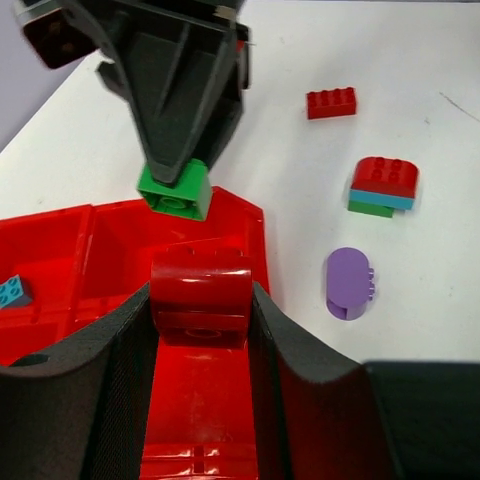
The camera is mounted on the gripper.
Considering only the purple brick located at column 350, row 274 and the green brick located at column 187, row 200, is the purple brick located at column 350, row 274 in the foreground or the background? The background
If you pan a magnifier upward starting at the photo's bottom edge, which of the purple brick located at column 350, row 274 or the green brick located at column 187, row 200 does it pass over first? The purple brick
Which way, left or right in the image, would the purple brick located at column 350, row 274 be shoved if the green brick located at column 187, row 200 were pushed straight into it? Right
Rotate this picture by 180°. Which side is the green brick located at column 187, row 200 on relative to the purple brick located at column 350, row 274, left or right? Right
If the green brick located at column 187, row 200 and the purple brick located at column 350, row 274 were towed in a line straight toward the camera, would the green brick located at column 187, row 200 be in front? Yes
